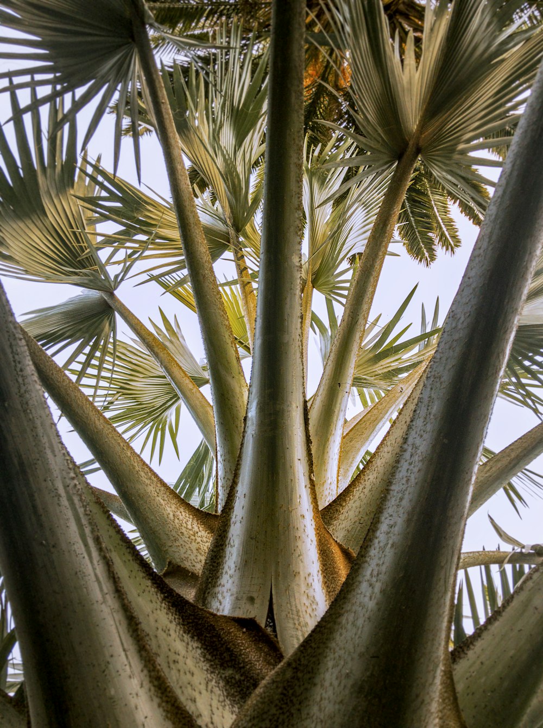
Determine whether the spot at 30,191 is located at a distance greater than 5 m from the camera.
No

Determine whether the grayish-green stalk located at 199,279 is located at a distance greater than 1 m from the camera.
Yes

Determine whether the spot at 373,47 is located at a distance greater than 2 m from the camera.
Yes

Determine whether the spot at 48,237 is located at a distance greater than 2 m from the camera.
Yes

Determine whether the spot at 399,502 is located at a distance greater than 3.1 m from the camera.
No

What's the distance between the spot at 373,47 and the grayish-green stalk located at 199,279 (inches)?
35.4 in

